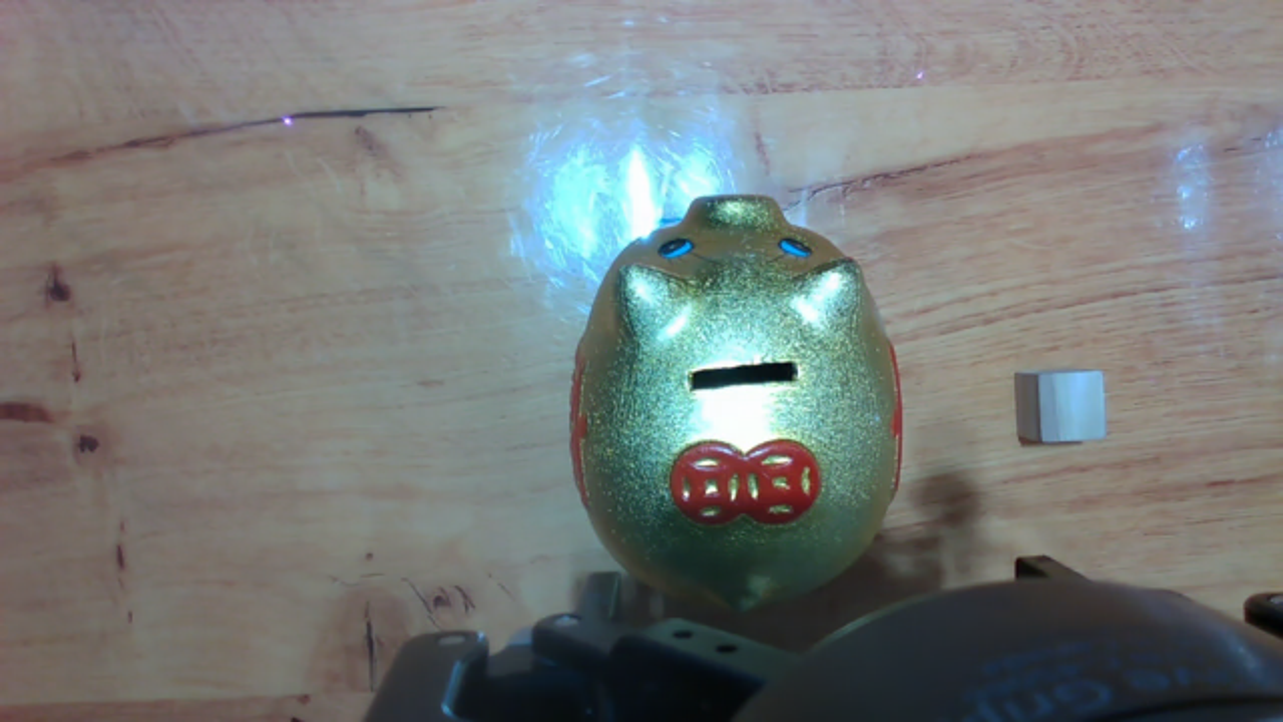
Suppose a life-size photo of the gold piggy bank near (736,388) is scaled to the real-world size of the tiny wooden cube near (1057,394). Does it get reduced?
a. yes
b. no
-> a. yes
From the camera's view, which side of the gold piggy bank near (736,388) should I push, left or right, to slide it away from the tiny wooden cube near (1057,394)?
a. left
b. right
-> b. right
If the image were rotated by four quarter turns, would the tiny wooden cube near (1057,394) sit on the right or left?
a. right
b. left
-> a. right
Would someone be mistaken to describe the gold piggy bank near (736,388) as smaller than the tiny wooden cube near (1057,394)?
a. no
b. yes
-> b. yes
